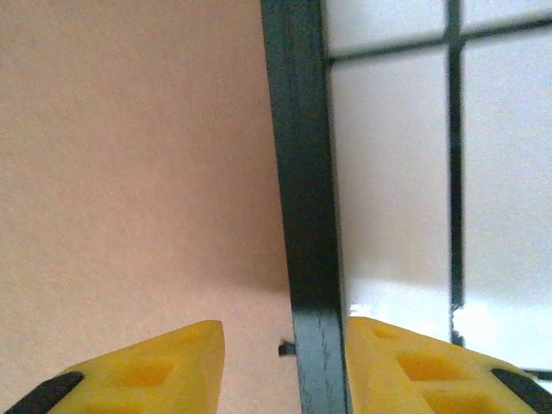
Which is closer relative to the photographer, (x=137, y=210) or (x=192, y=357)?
(x=192, y=357)

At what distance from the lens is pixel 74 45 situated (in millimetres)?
116

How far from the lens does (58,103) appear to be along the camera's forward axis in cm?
12.3

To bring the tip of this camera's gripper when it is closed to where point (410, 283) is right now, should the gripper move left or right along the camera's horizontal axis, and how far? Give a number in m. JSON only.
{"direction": "right", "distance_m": 0.040}

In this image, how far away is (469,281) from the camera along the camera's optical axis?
0.101 meters

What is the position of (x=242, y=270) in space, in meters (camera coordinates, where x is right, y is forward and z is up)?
(-0.012, 0.120, -0.021)

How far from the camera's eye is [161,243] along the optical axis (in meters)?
0.126

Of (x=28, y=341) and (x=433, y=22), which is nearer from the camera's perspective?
(x=433, y=22)

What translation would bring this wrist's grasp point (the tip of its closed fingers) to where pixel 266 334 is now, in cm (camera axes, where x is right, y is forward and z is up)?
(-0.5, 3.1, -1.1)

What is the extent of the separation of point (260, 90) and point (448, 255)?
75 mm

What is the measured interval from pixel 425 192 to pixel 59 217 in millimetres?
136

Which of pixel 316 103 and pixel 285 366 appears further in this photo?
pixel 285 366

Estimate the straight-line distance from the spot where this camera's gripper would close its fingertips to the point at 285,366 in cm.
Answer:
3.9

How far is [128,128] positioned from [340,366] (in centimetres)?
10.6

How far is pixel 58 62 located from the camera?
11.9 cm

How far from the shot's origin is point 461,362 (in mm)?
65

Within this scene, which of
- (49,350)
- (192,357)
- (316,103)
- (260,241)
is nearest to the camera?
(192,357)

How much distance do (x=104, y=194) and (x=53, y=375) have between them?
0.098 m

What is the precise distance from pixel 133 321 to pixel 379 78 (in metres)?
0.127

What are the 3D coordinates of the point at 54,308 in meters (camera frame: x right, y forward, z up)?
(-0.097, 0.148, -0.043)

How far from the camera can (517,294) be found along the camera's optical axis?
98mm

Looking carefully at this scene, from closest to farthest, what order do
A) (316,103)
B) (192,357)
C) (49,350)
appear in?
(192,357) < (316,103) < (49,350)

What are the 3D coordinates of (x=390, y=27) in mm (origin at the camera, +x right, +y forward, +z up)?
(31, 91, 50)

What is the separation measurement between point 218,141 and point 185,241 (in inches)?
1.53

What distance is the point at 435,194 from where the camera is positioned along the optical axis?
3.87 inches

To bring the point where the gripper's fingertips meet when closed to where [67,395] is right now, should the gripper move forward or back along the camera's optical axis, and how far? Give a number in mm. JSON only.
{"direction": "back", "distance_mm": 35}

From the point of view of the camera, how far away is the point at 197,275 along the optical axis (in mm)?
125
